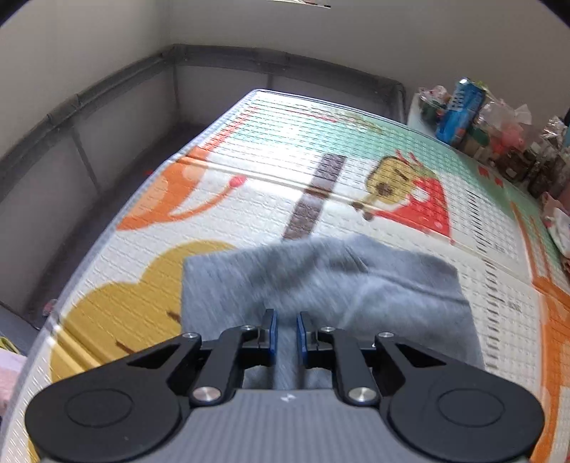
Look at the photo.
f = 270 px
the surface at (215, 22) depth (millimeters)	1005
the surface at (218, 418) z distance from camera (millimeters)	50
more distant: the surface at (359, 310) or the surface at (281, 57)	surface at (281, 57)
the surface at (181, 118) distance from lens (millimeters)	1550
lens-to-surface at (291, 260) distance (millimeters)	193
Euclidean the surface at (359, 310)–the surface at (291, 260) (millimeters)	60
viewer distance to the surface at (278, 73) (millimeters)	1165
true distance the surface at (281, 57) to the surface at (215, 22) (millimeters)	438
